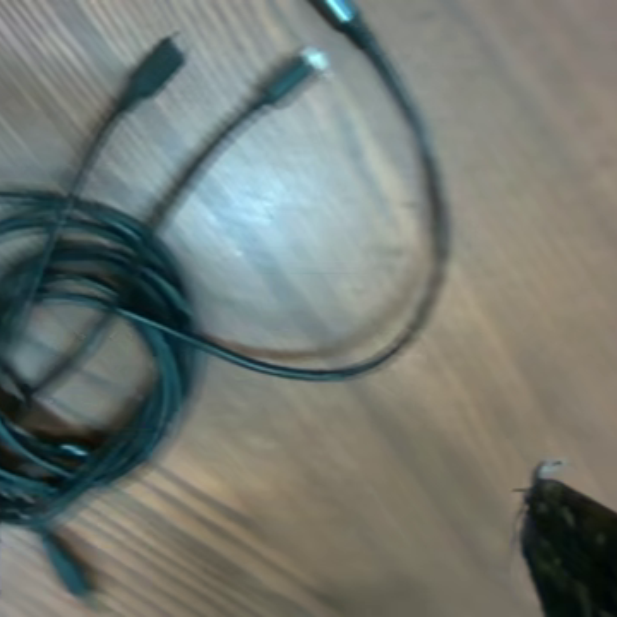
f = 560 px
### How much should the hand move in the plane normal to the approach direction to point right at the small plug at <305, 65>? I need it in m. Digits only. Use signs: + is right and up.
(0.018, 0.061)

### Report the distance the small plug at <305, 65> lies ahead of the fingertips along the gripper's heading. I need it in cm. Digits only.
19.4

